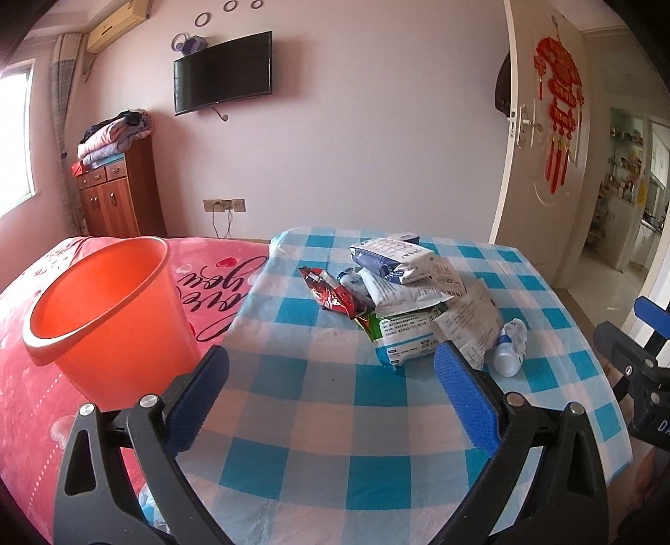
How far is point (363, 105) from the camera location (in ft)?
3.944

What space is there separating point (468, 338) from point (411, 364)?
0.074 m

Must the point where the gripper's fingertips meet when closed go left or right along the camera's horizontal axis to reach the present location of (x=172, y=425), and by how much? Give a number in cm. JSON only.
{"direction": "left", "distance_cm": 4.7}

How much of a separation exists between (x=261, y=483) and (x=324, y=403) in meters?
0.108

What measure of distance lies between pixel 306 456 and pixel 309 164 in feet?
4.920

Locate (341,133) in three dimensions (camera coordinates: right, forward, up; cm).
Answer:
(5.6, 131.3, 80.0)

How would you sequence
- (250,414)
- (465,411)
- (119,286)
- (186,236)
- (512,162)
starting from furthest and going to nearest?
(186,236) → (512,162) → (119,286) → (250,414) → (465,411)

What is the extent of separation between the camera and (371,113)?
122.3 cm

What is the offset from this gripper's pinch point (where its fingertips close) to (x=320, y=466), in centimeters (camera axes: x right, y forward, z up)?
(-1.0, 5.2, -13.7)

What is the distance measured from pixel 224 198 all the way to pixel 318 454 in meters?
1.760

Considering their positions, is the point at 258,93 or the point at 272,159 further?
the point at 272,159

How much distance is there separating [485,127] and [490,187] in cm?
38.0

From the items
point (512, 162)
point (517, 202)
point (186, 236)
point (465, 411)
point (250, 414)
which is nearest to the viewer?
point (465, 411)

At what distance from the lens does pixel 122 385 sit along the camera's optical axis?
16.8 cm

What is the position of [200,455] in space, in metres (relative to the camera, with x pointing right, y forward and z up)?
(-0.125, 0.177, -0.174)

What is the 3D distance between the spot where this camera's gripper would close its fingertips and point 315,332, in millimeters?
203

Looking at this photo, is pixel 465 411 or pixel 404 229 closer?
pixel 465 411

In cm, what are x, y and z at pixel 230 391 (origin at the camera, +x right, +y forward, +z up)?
(-11.0, 24.7, -12.9)

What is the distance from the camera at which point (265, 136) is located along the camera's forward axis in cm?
137.8

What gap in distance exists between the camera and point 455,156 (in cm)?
126.2

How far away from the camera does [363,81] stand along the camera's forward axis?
1.122m

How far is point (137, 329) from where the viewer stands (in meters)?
0.178

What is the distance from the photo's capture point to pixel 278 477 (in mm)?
171

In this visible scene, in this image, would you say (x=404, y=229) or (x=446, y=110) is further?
(x=404, y=229)

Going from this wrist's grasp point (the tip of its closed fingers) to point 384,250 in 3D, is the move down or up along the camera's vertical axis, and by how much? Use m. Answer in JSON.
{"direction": "up", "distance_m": 0.065}

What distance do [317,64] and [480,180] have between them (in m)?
1.183

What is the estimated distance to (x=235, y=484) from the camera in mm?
159
